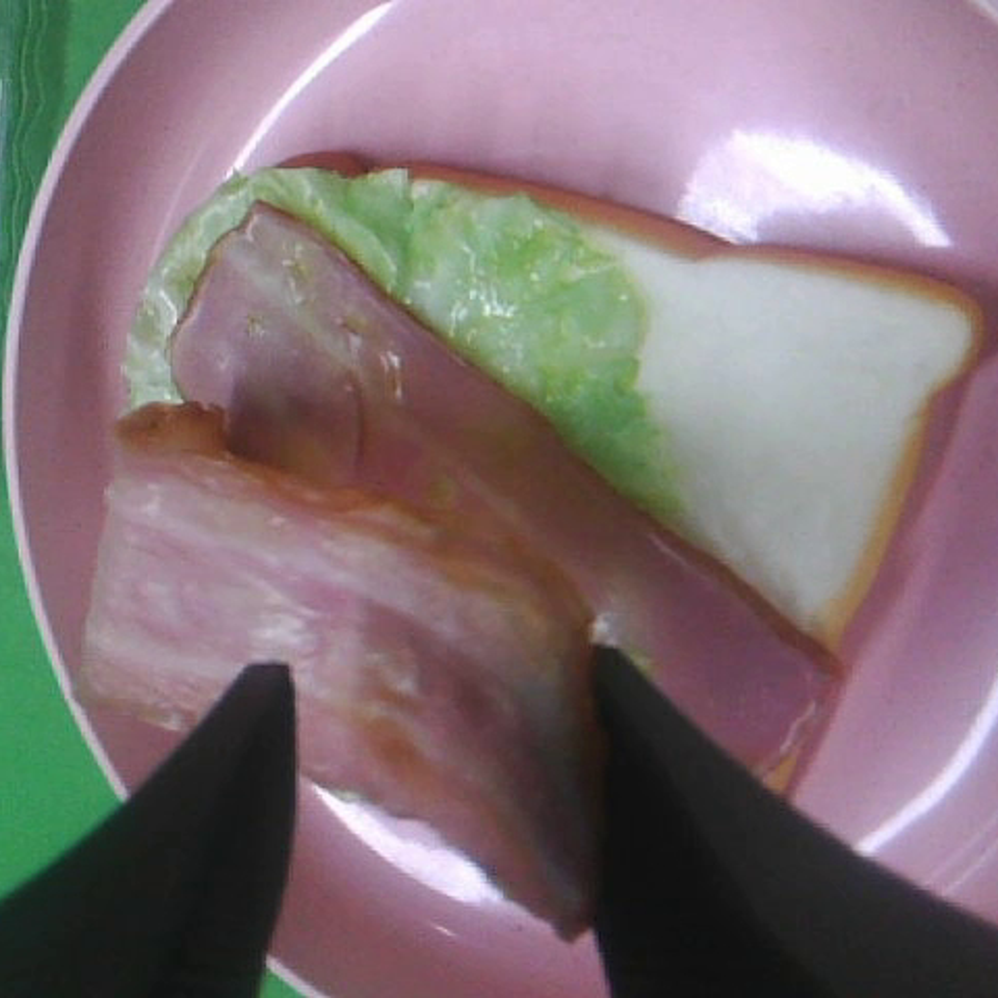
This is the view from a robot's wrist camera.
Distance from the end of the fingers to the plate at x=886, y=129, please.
4.4 inches
